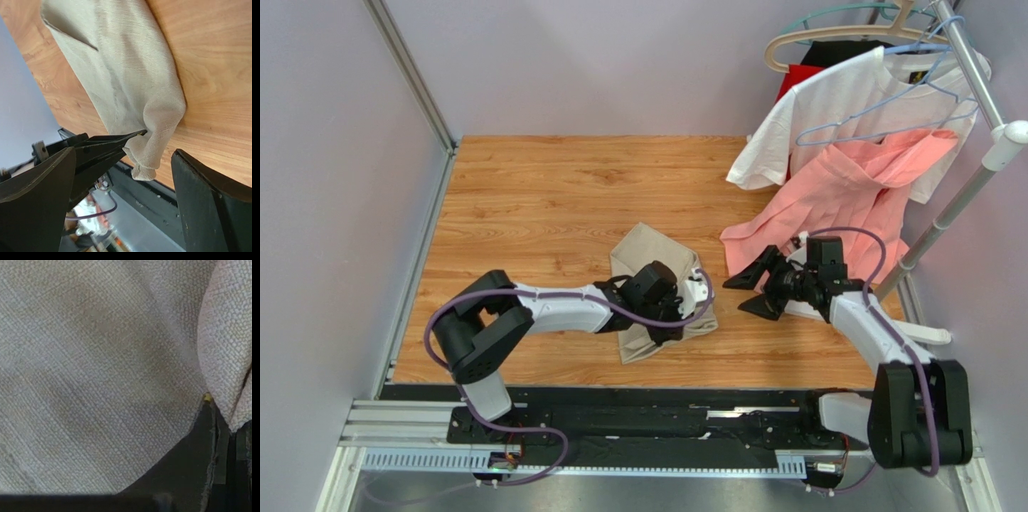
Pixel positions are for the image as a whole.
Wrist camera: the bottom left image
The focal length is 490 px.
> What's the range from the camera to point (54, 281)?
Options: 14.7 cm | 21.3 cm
14.7 cm
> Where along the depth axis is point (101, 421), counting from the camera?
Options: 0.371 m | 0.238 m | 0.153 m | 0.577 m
0.153 m
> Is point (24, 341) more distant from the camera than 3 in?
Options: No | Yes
Yes
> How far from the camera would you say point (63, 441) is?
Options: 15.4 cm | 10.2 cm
15.4 cm
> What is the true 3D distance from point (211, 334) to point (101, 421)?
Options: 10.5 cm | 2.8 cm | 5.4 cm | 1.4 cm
5.4 cm
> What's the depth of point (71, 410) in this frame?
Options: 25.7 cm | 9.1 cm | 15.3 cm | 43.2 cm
15.3 cm
